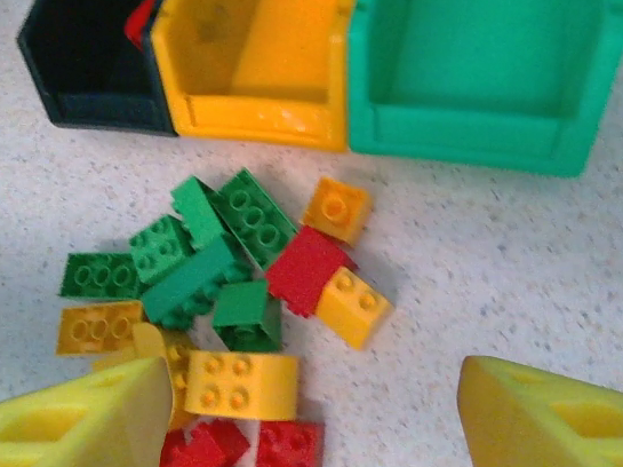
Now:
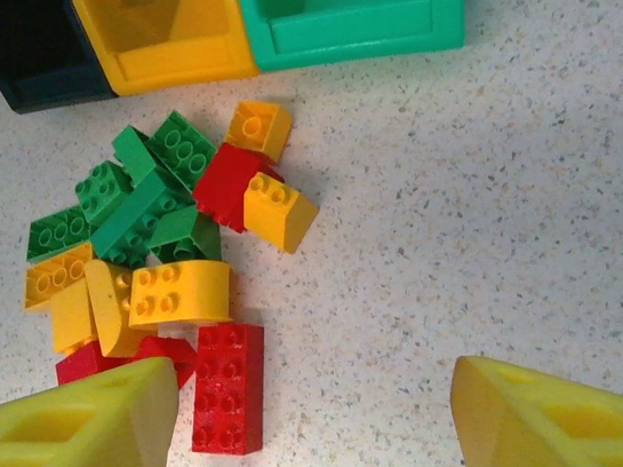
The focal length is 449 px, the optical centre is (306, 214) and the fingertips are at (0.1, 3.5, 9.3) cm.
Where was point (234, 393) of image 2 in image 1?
out of view
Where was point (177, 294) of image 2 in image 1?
[248, 392]
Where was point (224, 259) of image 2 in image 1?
[285, 340]
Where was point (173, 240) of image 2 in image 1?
[239, 322]
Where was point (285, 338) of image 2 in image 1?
[348, 440]
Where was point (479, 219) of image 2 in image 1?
[568, 356]
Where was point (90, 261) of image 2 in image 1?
[140, 323]
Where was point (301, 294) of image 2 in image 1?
[369, 396]
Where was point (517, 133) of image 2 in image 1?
[616, 273]
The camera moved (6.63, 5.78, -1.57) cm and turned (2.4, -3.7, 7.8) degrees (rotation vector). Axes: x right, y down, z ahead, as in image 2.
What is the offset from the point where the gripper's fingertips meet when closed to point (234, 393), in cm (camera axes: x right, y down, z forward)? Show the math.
Match in image 1: out of view, so can't triangulate
Depth by eye ≈ 22.9 cm
Right of the camera = (x - centre x) * depth / focal length = (234 - 306) * 22.9 / 449 = -3.7 cm
Down from the camera = (y - centre y) * depth / focal length = (393 - 214) * 22.9 / 449 = 9.1 cm
From the fingertips = (right, down, depth) - fingertips = (-3.7, 9.1, 22.9) - (0.1, 3.5, 9.3) = (-3.8, 5.6, 13.6) cm
If I closed now, would that point be between the fingertips? no
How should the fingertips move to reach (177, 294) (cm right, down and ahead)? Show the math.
Match in image 1: (248, 392)
Lens distortion: small
Corrected for the turn = (248, 392) rotated by (-2.4, 3.7, -7.8) degrees = (303, 418)
Parallax in x = 303 - 177 = 126 px
Pixels from centre = 303 - 306 = -3 px
Depth = (focal length * move right - pixels from centre * move ahead) / parallax = (449 * 6.63 - (-3) * (-1.57)) / 126 = (2976.87 - 4.71) / 126 = 2972.16 / 126 = 23.6 cm
Right of the camera = (x - centre x) * depth / focal length = (177 - 306) * 23.6 / 449 = -6.8 cm
Down from the camera = (y - centre y) * depth / focal length = (294 - 214) * 23.6 / 449 = 4.2 cm
From the fingertips = (right, down, depth) - fingertips = (-6.8, 4.2, 23.6) - (0.1, 3.5, 9.3) = (-6.9, 0.7, 14.3) cm
If I closed now, would that point be between the fingertips? no
